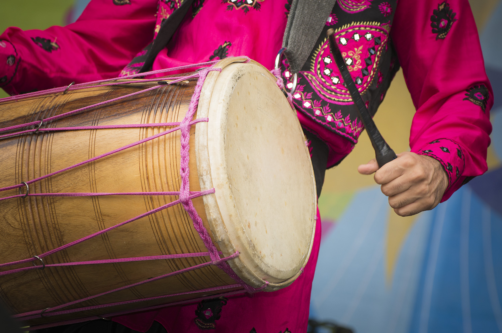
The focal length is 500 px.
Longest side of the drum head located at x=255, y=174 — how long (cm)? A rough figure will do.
About 28 centimeters.

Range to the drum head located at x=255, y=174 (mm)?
About 607 millimeters.

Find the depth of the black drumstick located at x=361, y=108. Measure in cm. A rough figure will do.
About 69 centimeters.

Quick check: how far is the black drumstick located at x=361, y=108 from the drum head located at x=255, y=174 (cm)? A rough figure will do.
About 19 centimeters.

